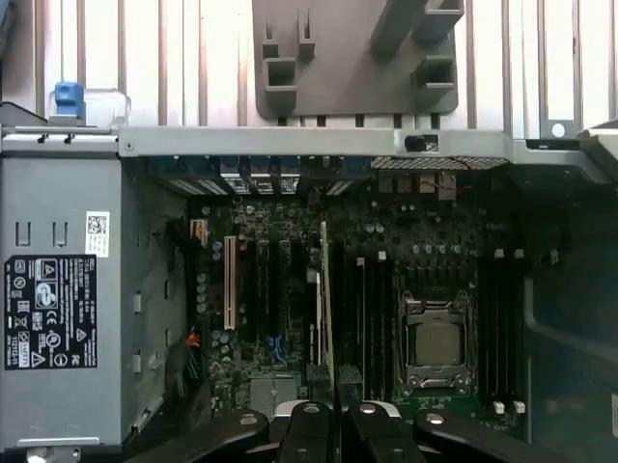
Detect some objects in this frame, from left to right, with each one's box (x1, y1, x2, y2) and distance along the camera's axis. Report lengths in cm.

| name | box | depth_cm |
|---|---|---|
| blue plastic latch | [55, 82, 85, 120] | 21.8 |
| computer motherboard | [187, 175, 525, 435] | 37.0 |

